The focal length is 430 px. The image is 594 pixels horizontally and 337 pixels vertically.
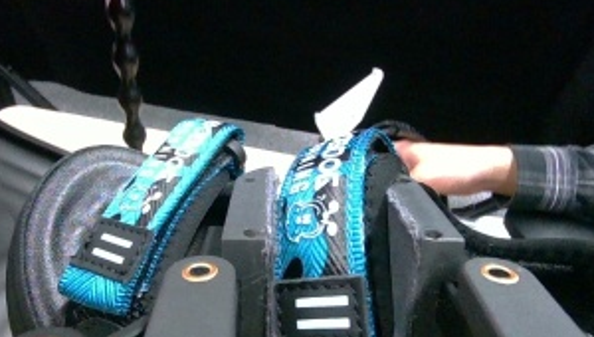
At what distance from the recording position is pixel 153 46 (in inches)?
58.18

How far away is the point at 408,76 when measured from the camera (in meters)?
1.413

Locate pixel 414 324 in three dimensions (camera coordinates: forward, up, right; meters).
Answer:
(0.081, -0.029, 0.022)

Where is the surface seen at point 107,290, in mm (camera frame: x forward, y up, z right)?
(90, -26, -40)

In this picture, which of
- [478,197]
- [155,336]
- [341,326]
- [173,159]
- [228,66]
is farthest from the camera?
[228,66]

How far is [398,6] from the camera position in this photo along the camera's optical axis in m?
1.279

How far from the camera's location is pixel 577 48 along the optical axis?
1.287 meters

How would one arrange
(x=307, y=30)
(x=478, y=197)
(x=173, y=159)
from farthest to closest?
(x=307, y=30), (x=478, y=197), (x=173, y=159)

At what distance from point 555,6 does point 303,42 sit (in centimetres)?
72.4

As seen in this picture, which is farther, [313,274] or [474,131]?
[474,131]

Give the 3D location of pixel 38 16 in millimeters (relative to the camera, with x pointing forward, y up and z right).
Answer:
(1429, 513, -875)

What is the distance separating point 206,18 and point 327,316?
1.429m

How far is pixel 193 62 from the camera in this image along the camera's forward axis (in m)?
1.496

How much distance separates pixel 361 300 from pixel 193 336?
3.7 centimetres

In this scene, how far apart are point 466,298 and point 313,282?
1.17 inches

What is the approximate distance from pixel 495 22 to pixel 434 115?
0.348 m

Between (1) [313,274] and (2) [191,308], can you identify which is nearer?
(2) [191,308]

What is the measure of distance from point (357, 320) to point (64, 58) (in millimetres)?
1725

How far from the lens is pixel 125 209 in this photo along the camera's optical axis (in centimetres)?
10.2

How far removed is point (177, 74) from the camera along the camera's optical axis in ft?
5.049

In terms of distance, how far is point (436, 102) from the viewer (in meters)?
1.459

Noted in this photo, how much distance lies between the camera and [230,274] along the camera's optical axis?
0.073 meters

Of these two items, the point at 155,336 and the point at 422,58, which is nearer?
the point at 155,336
